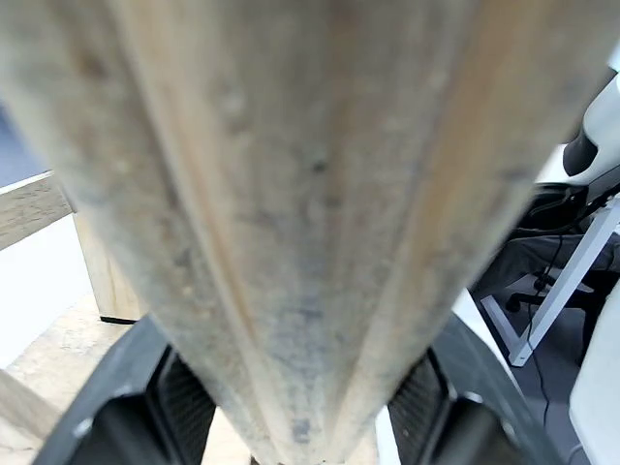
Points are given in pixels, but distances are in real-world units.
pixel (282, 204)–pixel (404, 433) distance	2.4 inches
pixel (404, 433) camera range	2.6 inches
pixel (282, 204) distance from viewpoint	1.6 inches
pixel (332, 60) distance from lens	1.3 inches
